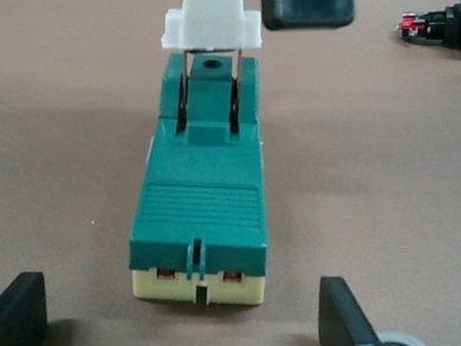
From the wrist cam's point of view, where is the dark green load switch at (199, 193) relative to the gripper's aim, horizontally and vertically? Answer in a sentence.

The in-plane displacement between the gripper axis and the dark green load switch at (199, 193) amounts to 6 mm right and 39 mm up.

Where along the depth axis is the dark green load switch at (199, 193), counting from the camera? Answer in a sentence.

Seen from the camera, the dark green load switch at (199, 193) lies at a depth of 160 mm.

